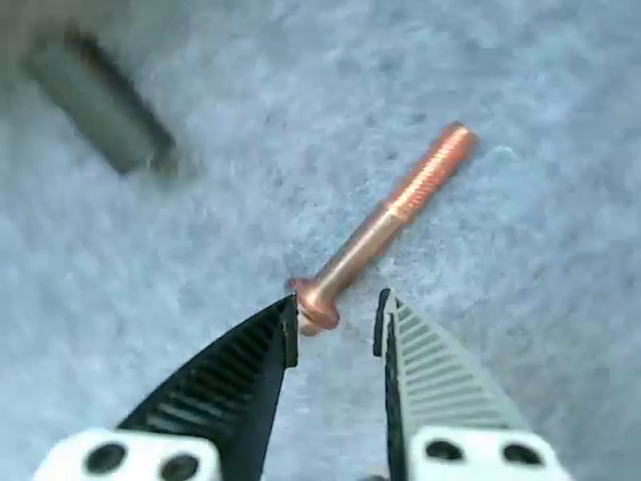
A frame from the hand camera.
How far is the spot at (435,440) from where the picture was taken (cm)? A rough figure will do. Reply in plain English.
The spot at (435,440) lies at roughly 7 cm from the camera.
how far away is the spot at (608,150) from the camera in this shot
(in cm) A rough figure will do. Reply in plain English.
From the lens, the spot at (608,150) is about 12 cm away.
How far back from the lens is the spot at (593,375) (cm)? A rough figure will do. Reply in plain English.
The distance between the lens and the spot at (593,375) is 15 cm.
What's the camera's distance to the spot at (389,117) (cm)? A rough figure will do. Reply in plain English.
The distance from the camera to the spot at (389,117) is 12 cm.
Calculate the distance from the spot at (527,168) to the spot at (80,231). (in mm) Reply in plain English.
From the spot at (527,168) to the spot at (80,231) it is 129 mm.
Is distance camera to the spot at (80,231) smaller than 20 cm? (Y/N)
Y
